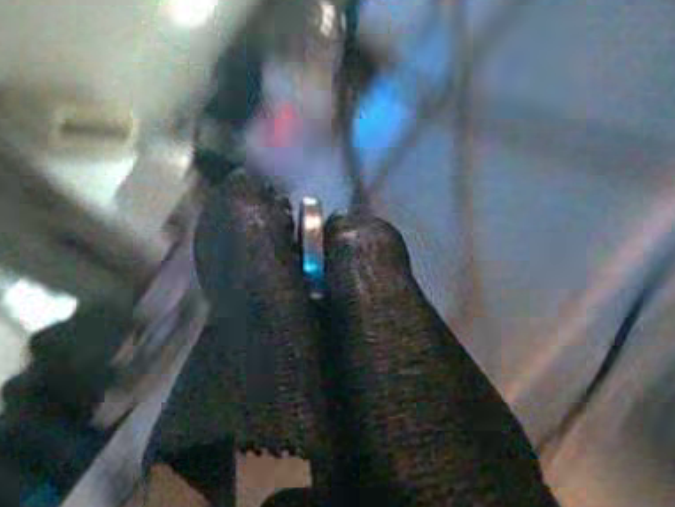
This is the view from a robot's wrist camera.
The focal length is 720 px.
- If you stretched a string from the spot at (484, 36) straight to the spot at (394, 334), how long would it be?
- 0.428 meters
- distance camera the spot at (289, 286)
- 0.077 meters
- does the spot at (543, 39) exceed 0.66 meters in distance from the camera
Return a boolean.
- false
- What's the depth to the spot at (192, 358)?
- 0.071 meters
- Taking depth into account, what's the distance between the spot at (543, 39) and the spot at (289, 286)?
- 0.434 meters
